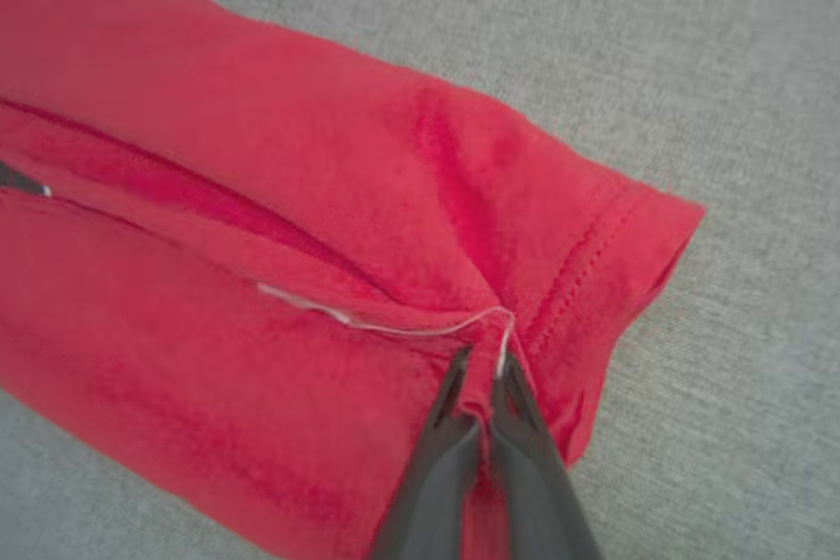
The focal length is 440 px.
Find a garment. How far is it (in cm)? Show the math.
Location: (208, 296)
Opposite edges: (119, 461), (335, 44)
Size in pixels = sqrt((335 - 119)**2 + (461 - 44)**2) = 470 px
Physical size ~ 13.9 cm
Distance from the camera = focal length * physical size / size in pixels = 440 * 13.9 / 470 = 13.0 cm
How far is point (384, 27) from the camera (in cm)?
13.8
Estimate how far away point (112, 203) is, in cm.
13.4
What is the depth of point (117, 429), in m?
0.128
